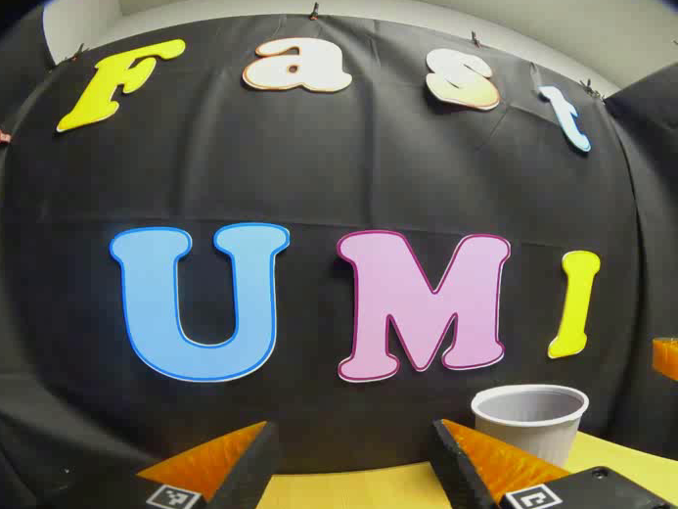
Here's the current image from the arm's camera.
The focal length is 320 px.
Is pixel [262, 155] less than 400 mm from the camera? No.
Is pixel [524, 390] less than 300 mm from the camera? No.
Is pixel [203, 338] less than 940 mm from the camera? Yes.
